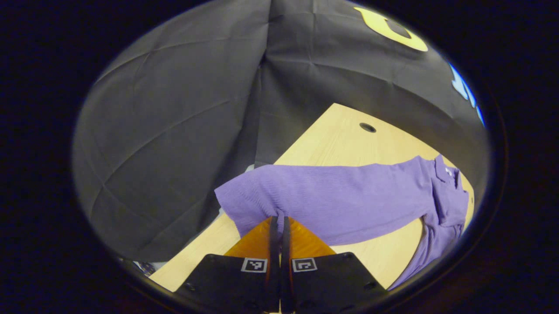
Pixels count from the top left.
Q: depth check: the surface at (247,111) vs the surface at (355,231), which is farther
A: the surface at (247,111)
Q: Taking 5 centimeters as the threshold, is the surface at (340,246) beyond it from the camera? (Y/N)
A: Y
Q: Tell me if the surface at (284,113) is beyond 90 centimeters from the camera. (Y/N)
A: N
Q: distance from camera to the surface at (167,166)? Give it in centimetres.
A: 39.7 centimeters
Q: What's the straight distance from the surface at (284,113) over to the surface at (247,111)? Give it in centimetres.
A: 19.4 centimeters
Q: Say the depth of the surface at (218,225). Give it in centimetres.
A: 14.7 centimeters
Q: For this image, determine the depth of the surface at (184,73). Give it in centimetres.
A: 29.7 centimeters
